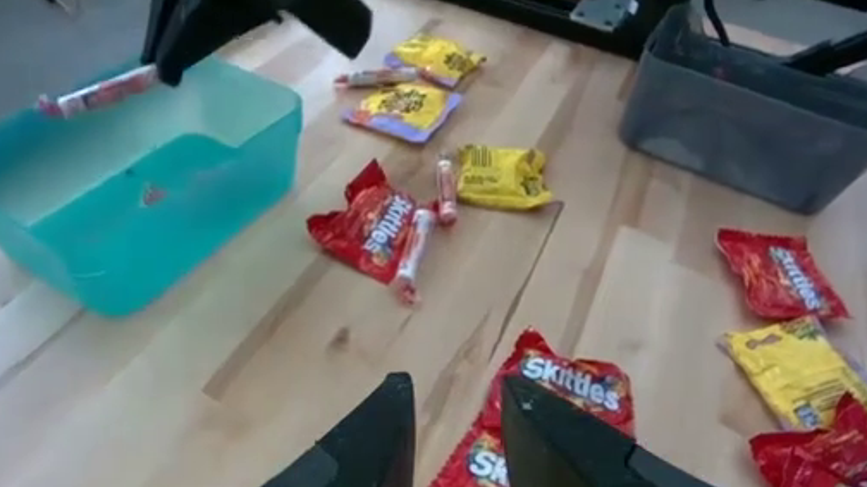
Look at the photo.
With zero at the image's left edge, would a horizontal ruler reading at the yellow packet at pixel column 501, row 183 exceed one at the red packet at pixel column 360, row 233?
yes

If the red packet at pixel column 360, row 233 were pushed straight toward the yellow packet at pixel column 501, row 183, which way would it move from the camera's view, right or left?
right

